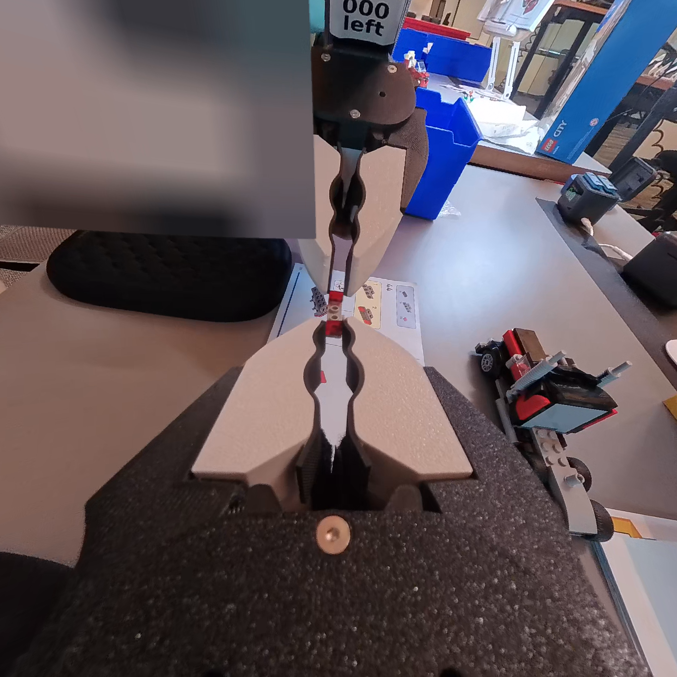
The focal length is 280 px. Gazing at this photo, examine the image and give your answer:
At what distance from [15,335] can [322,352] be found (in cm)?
22.7

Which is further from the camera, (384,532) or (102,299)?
(102,299)

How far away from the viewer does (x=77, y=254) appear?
22.4cm

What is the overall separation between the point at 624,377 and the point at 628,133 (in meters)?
6.46

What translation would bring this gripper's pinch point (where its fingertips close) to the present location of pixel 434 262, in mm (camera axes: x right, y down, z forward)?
(113, -80, 184)

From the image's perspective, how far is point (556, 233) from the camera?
42.8 centimetres

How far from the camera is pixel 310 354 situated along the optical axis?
101 millimetres

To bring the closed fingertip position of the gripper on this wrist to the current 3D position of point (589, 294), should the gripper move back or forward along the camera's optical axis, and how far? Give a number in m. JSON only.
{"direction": "forward", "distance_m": 0.191}

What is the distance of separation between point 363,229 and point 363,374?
9.7cm

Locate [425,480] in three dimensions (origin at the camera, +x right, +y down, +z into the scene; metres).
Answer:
(0.019, 0.032, 0.063)

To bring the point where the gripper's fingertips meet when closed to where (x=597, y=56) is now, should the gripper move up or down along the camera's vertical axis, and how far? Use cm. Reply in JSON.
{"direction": "up", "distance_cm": 45.2}

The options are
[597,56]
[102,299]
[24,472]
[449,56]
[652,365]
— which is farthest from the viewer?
[449,56]

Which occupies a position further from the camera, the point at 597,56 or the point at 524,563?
the point at 597,56

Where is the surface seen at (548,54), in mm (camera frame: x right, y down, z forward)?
(3399, -4600, 4606)

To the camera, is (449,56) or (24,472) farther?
(449,56)

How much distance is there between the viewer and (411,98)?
17.0 cm

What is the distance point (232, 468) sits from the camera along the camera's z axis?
6.4 cm

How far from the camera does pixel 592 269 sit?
0.37 m

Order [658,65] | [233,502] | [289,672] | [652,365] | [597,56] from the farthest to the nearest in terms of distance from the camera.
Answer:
[658,65] → [597,56] → [652,365] → [233,502] → [289,672]

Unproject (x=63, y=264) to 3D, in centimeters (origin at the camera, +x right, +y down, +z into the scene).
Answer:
(-20.9, -5.6, 21.6)

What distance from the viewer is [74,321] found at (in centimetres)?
20.7

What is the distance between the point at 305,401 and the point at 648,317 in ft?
1.43

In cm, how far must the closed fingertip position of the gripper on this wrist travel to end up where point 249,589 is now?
11.2

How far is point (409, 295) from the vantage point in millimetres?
284

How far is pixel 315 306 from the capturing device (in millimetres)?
254

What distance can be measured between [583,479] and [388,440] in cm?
16.1

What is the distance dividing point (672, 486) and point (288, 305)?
12.13 inches
